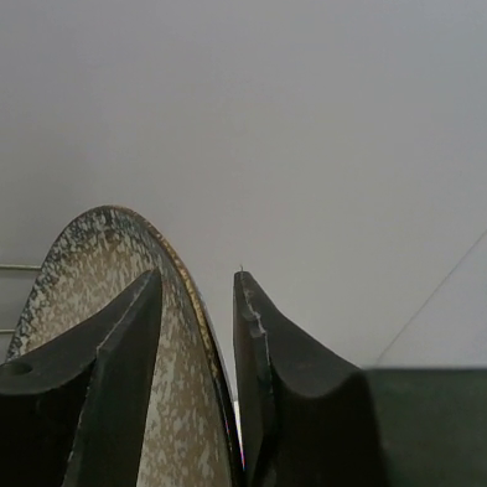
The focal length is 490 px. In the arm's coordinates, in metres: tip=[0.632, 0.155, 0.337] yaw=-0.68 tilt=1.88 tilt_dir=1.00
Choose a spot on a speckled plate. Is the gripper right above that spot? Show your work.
Speckled plate: pixel (188, 469)
Going straight down, the gripper lands at: (182, 314)
Error right in the picture ≈ 0.015 m
Error up in the picture ≈ -0.028 m
Picture right, in the arm's axes = (cos(yaw), sin(yaw)) = (cos(-0.68), sin(-0.68)) = (0.778, -0.629)
Picture up, in the arm's axes = (-sin(yaw), cos(yaw)) = (0.629, 0.778)
Move = error right × picture right + error up × picture up = 0.015 × (0.778, -0.629) + (-0.028) × (0.629, 0.778) = (-0.006, -0.031) m
New position = tip + move = (0.632, 0.155) + (-0.006, -0.031) = (0.626, 0.124) m
Distance to move = √((-0.006)² + (-0.031)²) = 0.032 m
Lined up (within 0.02 m)? 0.032 ≥ 0.02, so no
